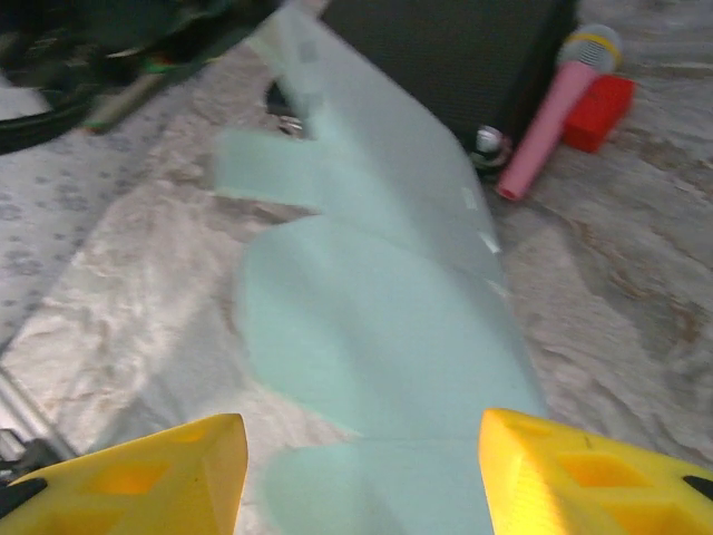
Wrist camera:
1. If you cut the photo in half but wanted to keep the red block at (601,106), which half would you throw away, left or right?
left
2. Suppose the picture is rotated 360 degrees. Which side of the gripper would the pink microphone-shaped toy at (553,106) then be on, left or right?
right
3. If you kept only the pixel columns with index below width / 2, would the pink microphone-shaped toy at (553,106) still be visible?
no
